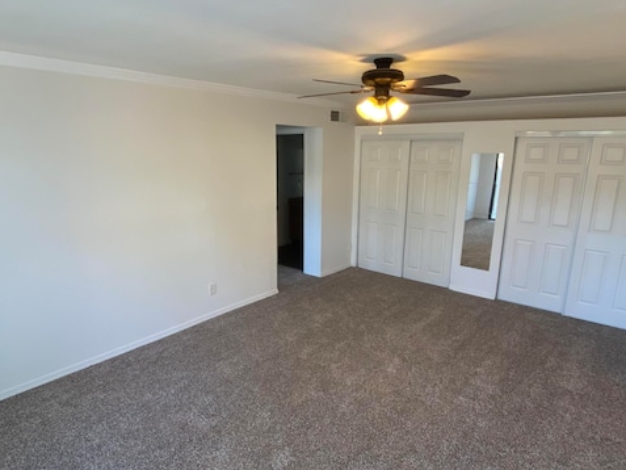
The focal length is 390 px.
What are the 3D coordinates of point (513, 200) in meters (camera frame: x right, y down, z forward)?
(2.32, -0.40, 4.54)

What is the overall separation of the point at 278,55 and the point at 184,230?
1915mm

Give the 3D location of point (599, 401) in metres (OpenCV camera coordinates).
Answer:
(2.10, 1.22, 2.86)

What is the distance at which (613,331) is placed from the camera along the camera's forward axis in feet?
13.1

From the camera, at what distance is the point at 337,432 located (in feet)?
8.24

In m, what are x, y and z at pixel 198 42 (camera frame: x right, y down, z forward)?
(-0.67, -1.13, 2.35)

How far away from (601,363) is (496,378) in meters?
1.07

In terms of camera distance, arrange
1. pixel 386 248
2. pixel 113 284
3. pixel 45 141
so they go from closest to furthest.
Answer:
pixel 45 141, pixel 113 284, pixel 386 248

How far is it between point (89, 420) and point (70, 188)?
5.49 feet

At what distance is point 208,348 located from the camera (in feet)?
11.7

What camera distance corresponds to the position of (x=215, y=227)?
4060mm

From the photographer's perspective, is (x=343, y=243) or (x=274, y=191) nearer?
(x=274, y=191)

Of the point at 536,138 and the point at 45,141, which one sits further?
the point at 536,138

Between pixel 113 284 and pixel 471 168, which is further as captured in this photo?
pixel 471 168

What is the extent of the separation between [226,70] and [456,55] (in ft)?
5.60

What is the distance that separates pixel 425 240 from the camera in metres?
5.32

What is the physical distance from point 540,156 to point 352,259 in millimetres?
2822

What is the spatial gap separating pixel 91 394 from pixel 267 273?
226 cm

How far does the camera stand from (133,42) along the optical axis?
93.3 inches

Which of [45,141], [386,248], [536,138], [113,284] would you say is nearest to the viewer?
[45,141]

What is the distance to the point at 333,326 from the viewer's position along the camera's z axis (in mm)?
4014

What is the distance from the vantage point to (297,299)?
4.68 m

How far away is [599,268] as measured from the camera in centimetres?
412
